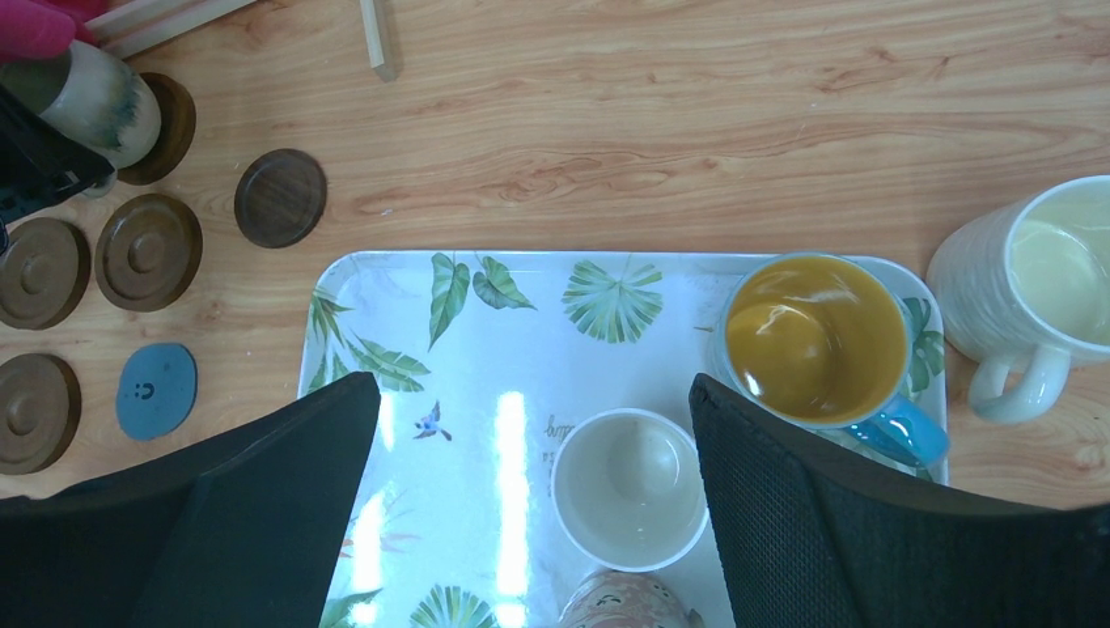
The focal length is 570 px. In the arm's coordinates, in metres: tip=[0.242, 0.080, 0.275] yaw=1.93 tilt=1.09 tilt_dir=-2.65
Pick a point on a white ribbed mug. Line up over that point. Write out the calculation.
White ribbed mug: at (1042, 326)
Spot straight below the gripper: (607, 405)
Error right in the picture ≈ 0.213 m
Error up in the picture ≈ 0.039 m
Picture right, in the arm's axes = (cos(yaw), sin(yaw)) = (cos(1.93), sin(1.93)) = (-0.352, 0.936)
Picture up, in the arm's axes = (-sin(yaw), cos(yaw)) = (-0.936, -0.352)
Move = error right * picture right + error up * picture up = 0.213 * (-0.352, 0.936) + 0.039 * (-0.936, -0.352) = (-0.111, 0.186) m
Target = tip + move = (0.242, 0.080) + (-0.111, 0.186) = (0.131, 0.266) m
Length of the move = sqrt((-0.111)^2 + 0.186^2) = 0.217 m
Lined up already (within 0.02 m)? 0.217 >= 0.02, so no
